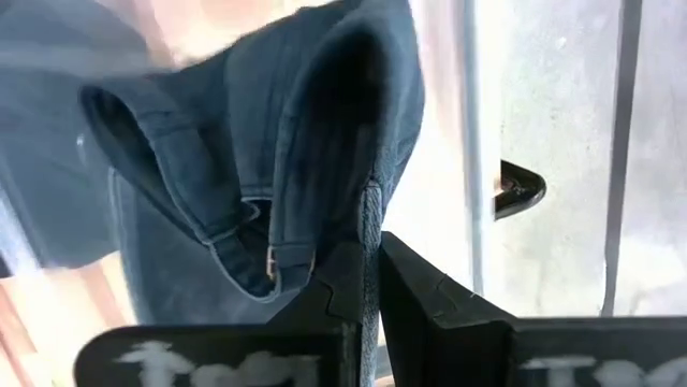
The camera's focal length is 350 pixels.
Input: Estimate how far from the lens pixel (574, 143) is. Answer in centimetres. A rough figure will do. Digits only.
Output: 128
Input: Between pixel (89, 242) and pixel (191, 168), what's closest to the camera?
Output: pixel (191, 168)
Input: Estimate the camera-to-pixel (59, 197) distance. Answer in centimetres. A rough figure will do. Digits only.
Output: 26
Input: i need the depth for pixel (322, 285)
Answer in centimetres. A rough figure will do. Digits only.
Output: 7
